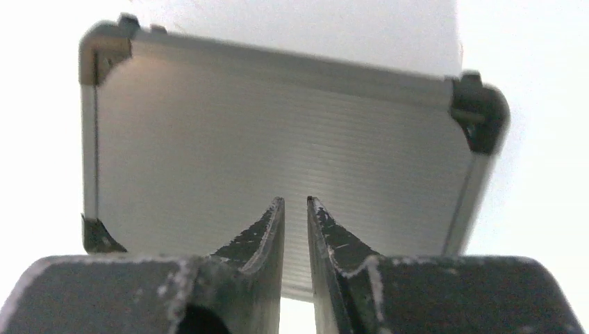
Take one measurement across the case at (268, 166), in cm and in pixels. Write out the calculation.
Real span ≈ 31.8 cm
Edge pixels: (83, 137), (477, 200)
Span in pixels = √((477 - 83)² + (200 - 137)²) = 399 px
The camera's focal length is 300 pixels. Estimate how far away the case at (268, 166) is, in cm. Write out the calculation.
Distance from the camera = focal length × real span / span in pixels = 300 × 31.8 / 399 = 23.9 cm
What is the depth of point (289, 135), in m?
0.227
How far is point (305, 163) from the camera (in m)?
0.232
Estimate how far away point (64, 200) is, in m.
0.372
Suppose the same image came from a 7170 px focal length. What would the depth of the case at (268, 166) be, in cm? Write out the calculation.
Distance from the camera = focal length × real span / span in pixels = 7170 × 31.8 / 399 = 571.4 cm
